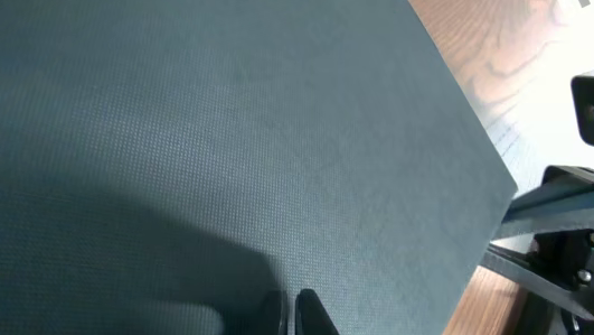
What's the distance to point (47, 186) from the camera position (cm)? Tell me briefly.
7.7 centimetres, roughly.

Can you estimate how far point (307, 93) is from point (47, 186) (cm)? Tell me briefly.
Best guess: 8.4 centimetres.

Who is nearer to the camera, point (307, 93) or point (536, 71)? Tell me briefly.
Point (307, 93) is nearer.

